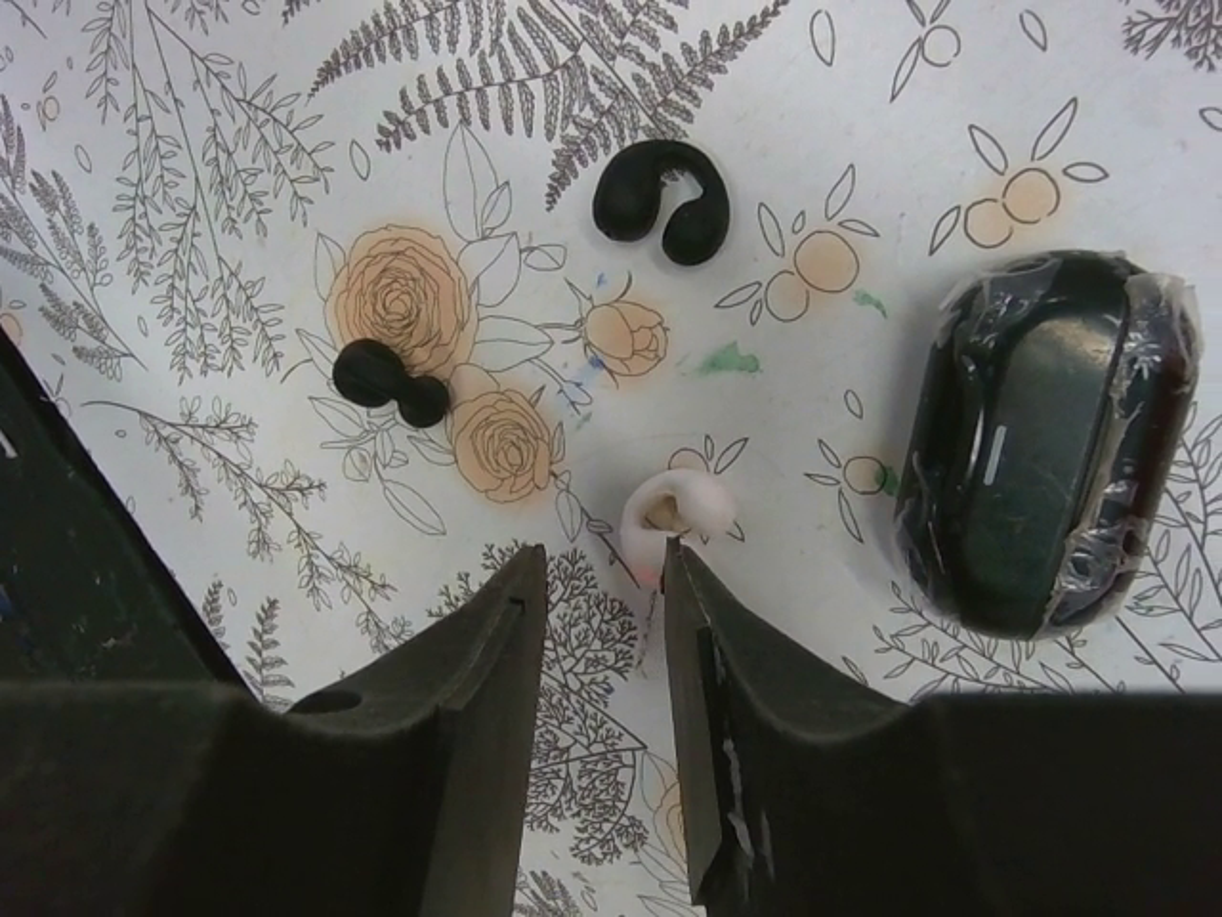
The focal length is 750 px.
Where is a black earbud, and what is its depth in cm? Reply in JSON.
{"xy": [631, 186], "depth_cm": 14.5}
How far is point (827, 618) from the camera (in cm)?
16.0
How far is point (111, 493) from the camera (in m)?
0.23
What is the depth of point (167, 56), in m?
0.19
